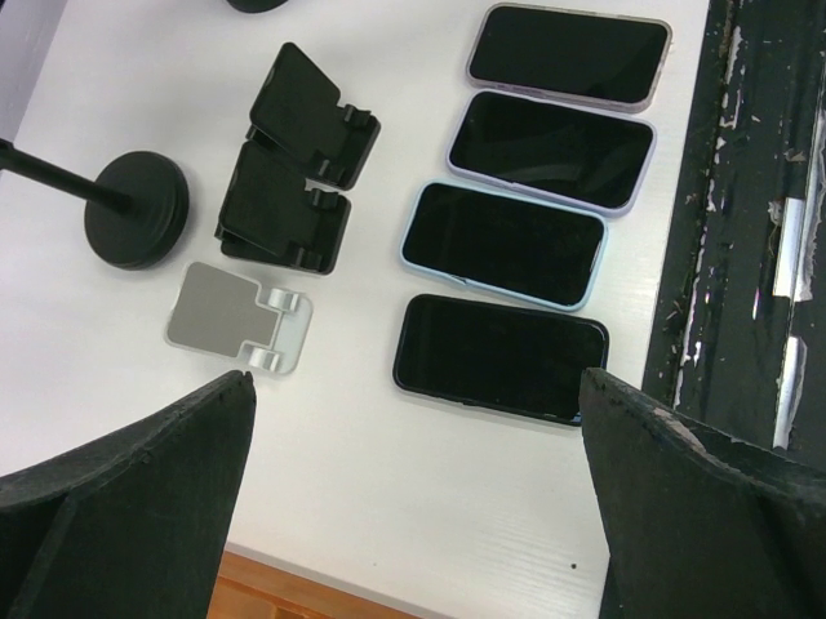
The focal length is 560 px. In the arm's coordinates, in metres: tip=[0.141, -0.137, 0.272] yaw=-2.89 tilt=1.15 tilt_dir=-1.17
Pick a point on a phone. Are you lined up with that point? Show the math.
Phone: pixel (498, 357)
Going straight down, the gripper lands at: (536, 420)
Offset right in the picture ~ -0.023 m
Offset up in the picture ~ 0.045 m
Picture right, in the arm's axes = (cos(yaw), sin(yaw)) = (cos(-2.89), sin(-2.89)) = (-0.969, -0.249)
Picture up, in the arm's axes = (-sin(yaw), cos(yaw)) = (0.249, -0.969)
Move = offset right * picture right + offset up * picture up = -0.023 * (-0.969, -0.249) + 0.045 * (0.249, -0.969) = (0.033, -0.038) m
New position = tip + move = (0.141, -0.137) + (0.033, -0.038) = (0.174, -0.175) m
Distance to move = sqrt(0.033**2 + (-0.038)**2) = 0.050 m
Lined up (within 0.02 m)? 0.050 >= 0.02, so no
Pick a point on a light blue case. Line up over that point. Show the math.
Light blue case: pixel (506, 194)
Going straight down, the gripper lands at: (536, 420)
Offset right in the picture ~ -0.013 m
Offset up in the picture ~ 0.171 m
Picture right, in the arm's axes = (cos(yaw), sin(yaw)) = (cos(-2.89), sin(-2.89)) = (-0.969, -0.249)
Picture up, in the arm's axes = (-sin(yaw), cos(yaw)) = (0.249, -0.969)
Move = offset right * picture right + offset up * picture up = -0.013 * (-0.969, -0.249) + 0.171 * (0.249, -0.969) = (0.055, -0.162) m
New position = tip + move = (0.141, -0.137) + (0.055, -0.162) = (0.196, -0.299) m
Distance to move = sqrt(0.055**2 + (-0.162)**2) = 0.171 m
Lined up already (within 0.02 m)? 0.171 >= 0.02, so no
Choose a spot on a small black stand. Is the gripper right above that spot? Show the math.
Small black stand: pixel (282, 219)
Going straight down, the gripper lands at: (536, 420)
Offset right in the picture ~ -0.181 m
Offset up in the picture ~ 0.155 m
Picture right, in the arm's axes = (cos(yaw), sin(yaw)) = (cos(-2.89), sin(-2.89)) = (-0.969, -0.249)
Picture up, in the arm's axes = (-sin(yaw), cos(yaw)) = (0.249, -0.969)
Move = offset right * picture right + offset up * picture up = -0.181 * (-0.969, -0.249) + 0.155 * (0.249, -0.969) = (0.214, -0.105) m
New position = tip + move = (0.141, -0.137) + (0.214, -0.105) = (0.355, -0.242) m
Distance to move = sqrt(0.214**2 + (-0.105)**2) = 0.238 m
Lined up (within 0.02 m)? 0.238 >= 0.02, so no
